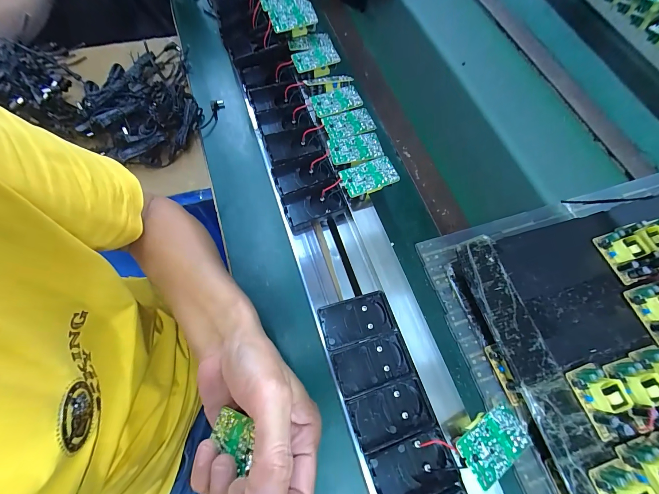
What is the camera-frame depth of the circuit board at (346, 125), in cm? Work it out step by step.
Edge pixels: (325, 130), (372, 118)
Actual span across the view ≈ 6.3 cm
Span in the image = √((372 − 325)² + (130 − 118)²) = 49 px
Focal length ≈ 280 px
Depth = focal length × actual span ÷ span in the image = 280 × 6.3 ÷ 49 = 36.0 cm
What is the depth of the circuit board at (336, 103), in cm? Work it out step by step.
Edge pixels: (313, 109), (359, 94)
Actual span across the view ≈ 6.4 cm
Span in the image = √((359 − 313)² + (109 − 94)²) = 48 px
Depth = focal length × actual span ÷ span in the image = 280 × 6.4 ÷ 48 = 37.3 cm
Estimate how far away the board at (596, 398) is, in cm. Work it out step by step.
Edge pixels: (584, 365), (627, 438)
Actual span across the view ≈ 8.4 cm
Span in the image = √((627 − 584)² + (438 − 365)²) = 85 px
Depth = focal length × actual span ÷ span in the image = 280 × 8.4 ÷ 85 = 27.7 cm
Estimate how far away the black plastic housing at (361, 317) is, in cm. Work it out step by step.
Edge pixels: (322, 330), (390, 308)
Actual span across the view ≈ 7.4 cm
Span in the image = √((390 − 322)² + (330 − 308)²) = 71 px
Depth = focal length × actual span ÷ span in the image = 280 × 7.4 ÷ 71 = 29.2 cm
